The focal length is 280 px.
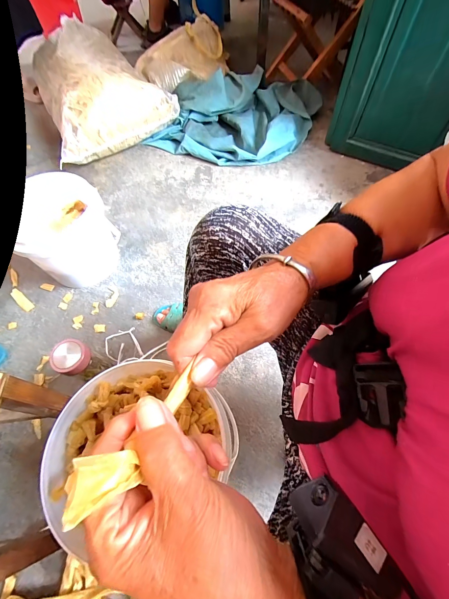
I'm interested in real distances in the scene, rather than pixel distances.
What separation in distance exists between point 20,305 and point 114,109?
74.2 centimetres

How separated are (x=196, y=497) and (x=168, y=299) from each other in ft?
2.281

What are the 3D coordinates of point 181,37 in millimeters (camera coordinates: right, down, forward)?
(-189, -1142, 1205)

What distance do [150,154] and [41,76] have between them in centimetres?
44.1

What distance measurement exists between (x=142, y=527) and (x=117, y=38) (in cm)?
217.0

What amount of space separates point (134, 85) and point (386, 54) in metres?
0.851

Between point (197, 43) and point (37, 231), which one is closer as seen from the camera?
point (37, 231)

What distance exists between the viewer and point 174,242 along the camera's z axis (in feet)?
2.966

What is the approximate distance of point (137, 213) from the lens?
0.977m

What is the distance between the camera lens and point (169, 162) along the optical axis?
1.089m

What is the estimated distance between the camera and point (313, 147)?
114.0 centimetres

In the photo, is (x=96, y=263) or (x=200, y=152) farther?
(x=200, y=152)

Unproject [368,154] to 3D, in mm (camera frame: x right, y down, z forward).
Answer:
(543, -545, 1041)

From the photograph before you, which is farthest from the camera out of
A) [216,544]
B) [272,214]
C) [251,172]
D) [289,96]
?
[289,96]

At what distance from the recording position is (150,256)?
34.58 inches

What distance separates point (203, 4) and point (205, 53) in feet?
1.925

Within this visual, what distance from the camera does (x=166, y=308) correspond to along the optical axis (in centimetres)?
77.6

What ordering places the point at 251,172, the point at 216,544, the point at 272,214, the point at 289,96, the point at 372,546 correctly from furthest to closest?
1. the point at 289,96
2. the point at 251,172
3. the point at 272,214
4. the point at 372,546
5. the point at 216,544

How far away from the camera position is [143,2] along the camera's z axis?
1.447m

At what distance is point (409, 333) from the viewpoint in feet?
0.606

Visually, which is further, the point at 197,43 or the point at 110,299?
the point at 197,43

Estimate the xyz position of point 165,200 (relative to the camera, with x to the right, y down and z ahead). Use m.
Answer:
(-0.212, -0.357, 1.000)

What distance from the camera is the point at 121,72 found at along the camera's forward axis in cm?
97.9
